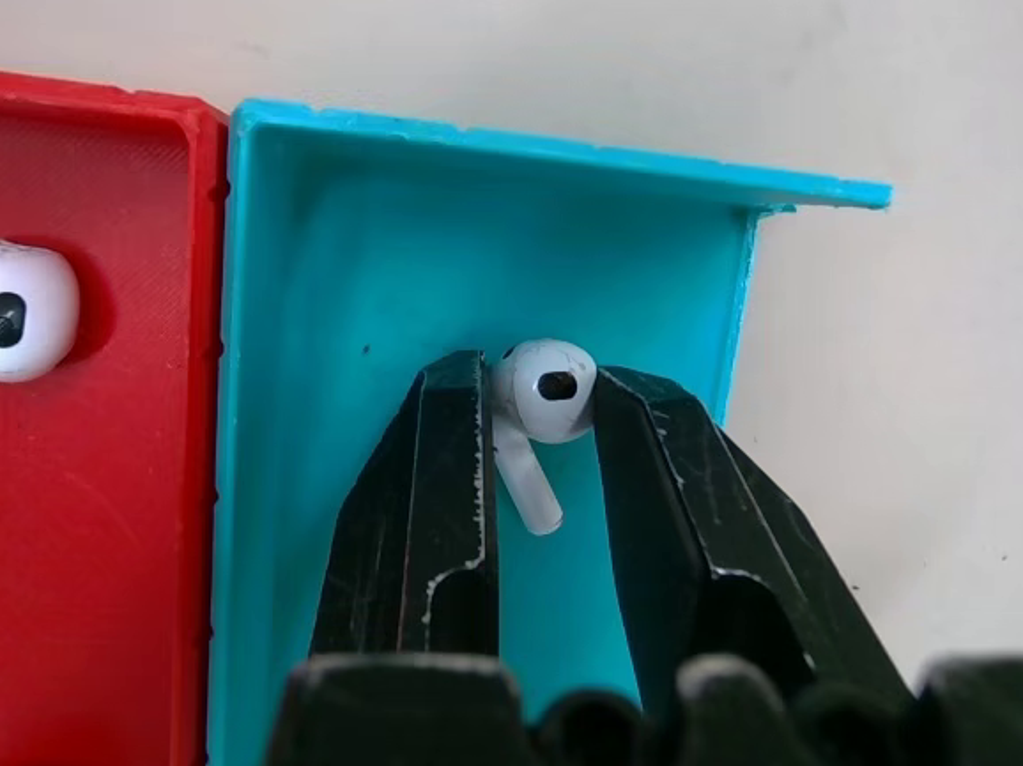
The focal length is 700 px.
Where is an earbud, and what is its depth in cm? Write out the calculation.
Location: (6, 298)
Endpoints: (6, 243), (6, 381)
Apparent size = 381 − 243 = 138 px
Actual size ≈ 1.8 cm
Depth = focal length × actual size ÷ apparent size = 700 × 1.8 ÷ 138 = 9.1 cm
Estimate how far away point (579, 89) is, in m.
0.113
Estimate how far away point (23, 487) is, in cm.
10.5
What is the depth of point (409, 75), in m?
0.109
